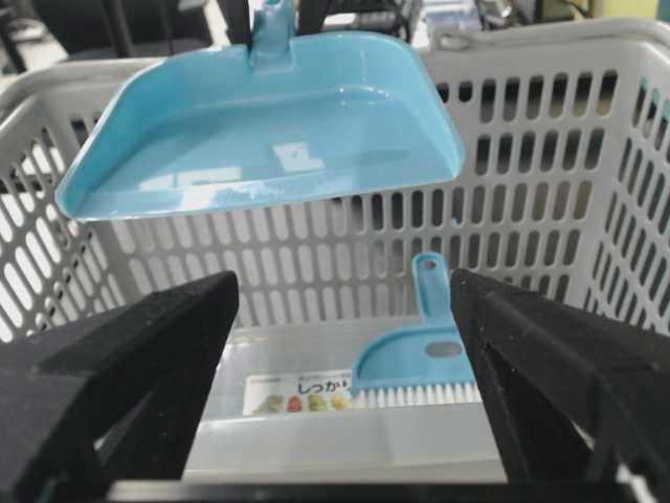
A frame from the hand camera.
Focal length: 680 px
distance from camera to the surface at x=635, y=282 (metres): 0.419
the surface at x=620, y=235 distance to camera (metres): 0.437
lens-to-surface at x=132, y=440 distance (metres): 0.119
